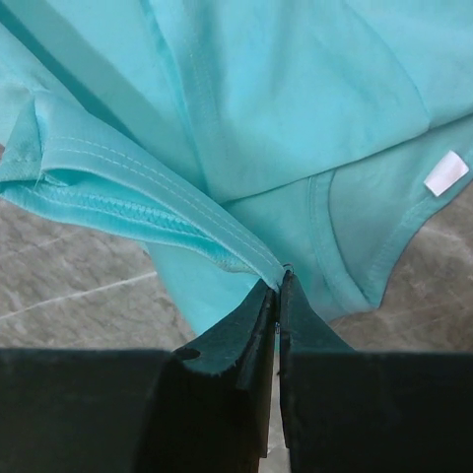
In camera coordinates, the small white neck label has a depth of 225 mm.
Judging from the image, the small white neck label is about 25 mm long.
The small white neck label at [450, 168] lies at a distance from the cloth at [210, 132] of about 142 mm.
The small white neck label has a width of 14 mm.
